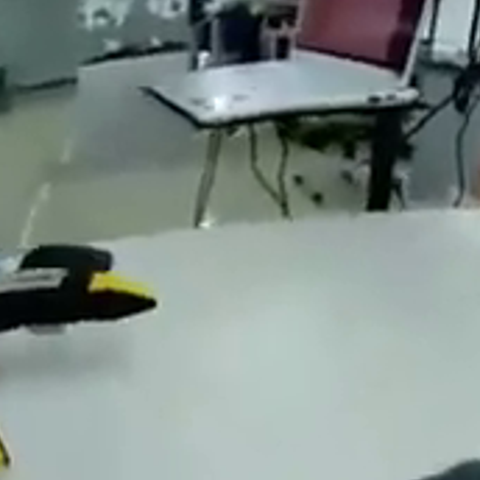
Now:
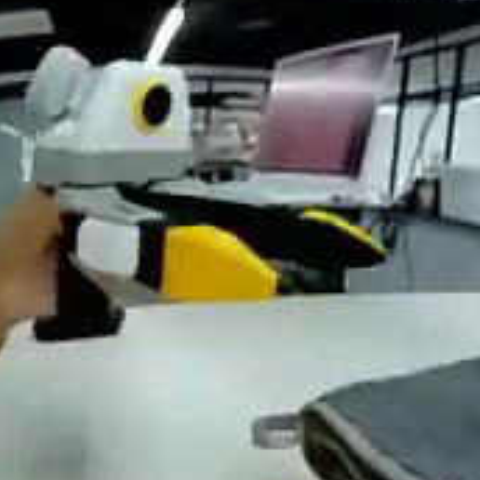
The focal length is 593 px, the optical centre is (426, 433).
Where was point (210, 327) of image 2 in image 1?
[209, 269]
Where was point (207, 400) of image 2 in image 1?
[174, 414]
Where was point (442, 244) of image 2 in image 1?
out of view
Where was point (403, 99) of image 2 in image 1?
out of view
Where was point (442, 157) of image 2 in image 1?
out of view
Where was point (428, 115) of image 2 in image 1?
out of view
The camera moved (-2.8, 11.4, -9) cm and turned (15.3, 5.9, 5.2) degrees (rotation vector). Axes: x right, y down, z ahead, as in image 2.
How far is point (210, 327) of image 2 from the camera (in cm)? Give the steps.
In image 1: (209, 269)
Lens distortion: too large to triangulate
Estimated depth ≈ 57.3 cm
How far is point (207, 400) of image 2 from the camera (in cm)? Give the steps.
In image 1: (174, 414)
Lens distortion: too large to triangulate
Estimated depth ≈ 39.8 cm
